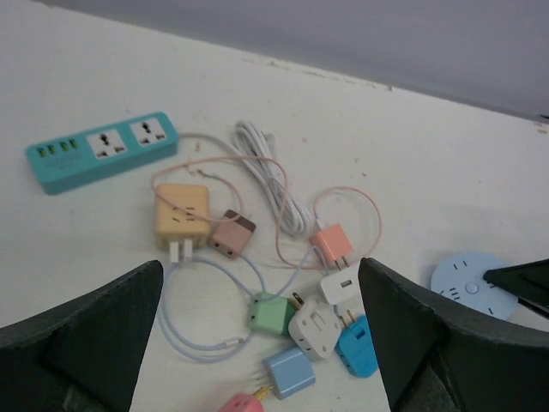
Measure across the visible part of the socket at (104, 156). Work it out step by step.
Actual size ≈ 5.7 cm
Edges: (97, 127), (110, 176)
Size in the image = sqrt((110 - 97)^2 + (176 - 127)^2) = 51 px
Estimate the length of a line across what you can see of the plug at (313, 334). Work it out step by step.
Actual size ≈ 7.0 cm
Edges: (312, 359), (316, 295)
Size in the image = sqrt((316 - 312)^2 + (359 - 295)^2) = 64 px
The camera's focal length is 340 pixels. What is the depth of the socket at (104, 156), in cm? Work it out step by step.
Distance = focal length * actual size / size in the image = 340 * 5.7 / 51 = 38.0 cm
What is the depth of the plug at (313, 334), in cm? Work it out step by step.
Distance = focal length * actual size / size in the image = 340 * 7.0 / 64 = 37.2 cm
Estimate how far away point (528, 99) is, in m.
0.740
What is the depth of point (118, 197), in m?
0.390
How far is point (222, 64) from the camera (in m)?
0.522
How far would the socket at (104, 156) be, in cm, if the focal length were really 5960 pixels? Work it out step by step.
Distance = focal length * actual size / size in the image = 5960 * 5.7 / 51 = 666.1 cm
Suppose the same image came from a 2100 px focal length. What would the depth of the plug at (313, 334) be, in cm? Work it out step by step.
Distance = focal length * actual size / size in the image = 2100 * 7.0 / 64 = 229.7 cm
